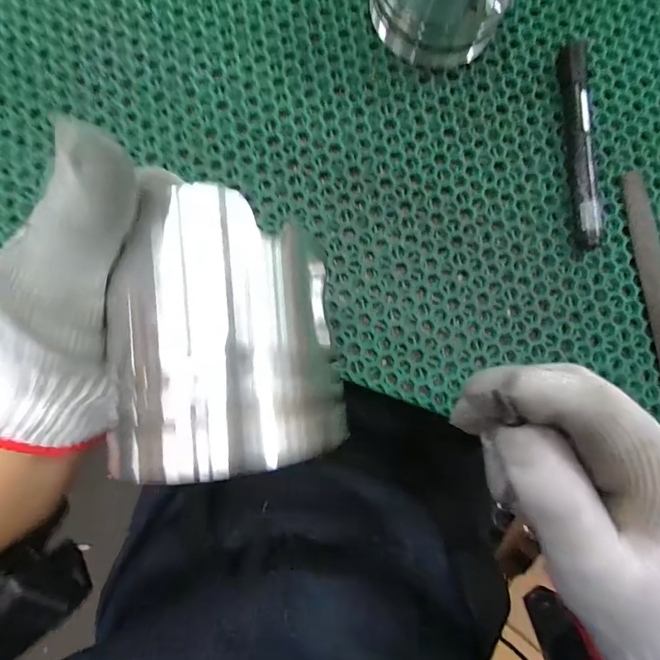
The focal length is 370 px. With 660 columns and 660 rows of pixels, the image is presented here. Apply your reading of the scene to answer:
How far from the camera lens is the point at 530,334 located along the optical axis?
25.4cm

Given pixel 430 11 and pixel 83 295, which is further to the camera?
pixel 430 11

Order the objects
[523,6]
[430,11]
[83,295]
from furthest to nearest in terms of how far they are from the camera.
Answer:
1. [523,6]
2. [430,11]
3. [83,295]

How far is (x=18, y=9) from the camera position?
0.823 feet

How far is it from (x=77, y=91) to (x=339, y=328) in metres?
0.24

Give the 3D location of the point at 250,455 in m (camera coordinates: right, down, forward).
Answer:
(-0.029, 0.046, 0.134)

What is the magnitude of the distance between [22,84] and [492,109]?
324 millimetres

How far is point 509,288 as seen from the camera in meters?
0.26

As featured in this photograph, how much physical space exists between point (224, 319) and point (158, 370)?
29mm

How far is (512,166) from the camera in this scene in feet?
0.86

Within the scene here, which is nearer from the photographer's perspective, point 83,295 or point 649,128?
point 83,295

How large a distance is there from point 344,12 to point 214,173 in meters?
0.15

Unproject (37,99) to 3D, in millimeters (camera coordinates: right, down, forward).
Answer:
(-198, -156, 249)

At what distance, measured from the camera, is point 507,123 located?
0.27m

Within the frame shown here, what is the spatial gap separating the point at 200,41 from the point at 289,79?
0.220 feet

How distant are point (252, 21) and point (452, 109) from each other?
154 mm

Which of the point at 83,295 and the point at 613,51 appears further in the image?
the point at 613,51

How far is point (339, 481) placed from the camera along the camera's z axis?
33.2 cm

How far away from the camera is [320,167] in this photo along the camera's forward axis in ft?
0.84

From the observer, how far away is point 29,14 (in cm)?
25.2

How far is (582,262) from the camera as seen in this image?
0.26 metres

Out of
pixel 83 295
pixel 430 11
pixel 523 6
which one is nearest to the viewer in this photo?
pixel 83 295

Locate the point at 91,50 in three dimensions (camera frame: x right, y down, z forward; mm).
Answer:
(-164, -192, 253)
